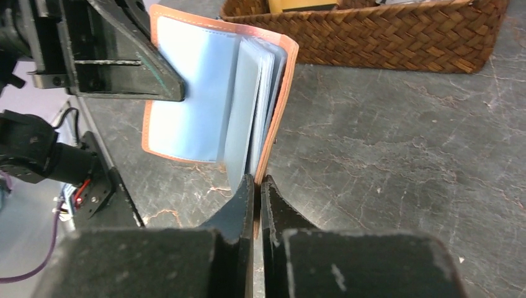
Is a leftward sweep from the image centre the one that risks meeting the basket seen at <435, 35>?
No.
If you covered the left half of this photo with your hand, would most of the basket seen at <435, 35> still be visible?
Yes.
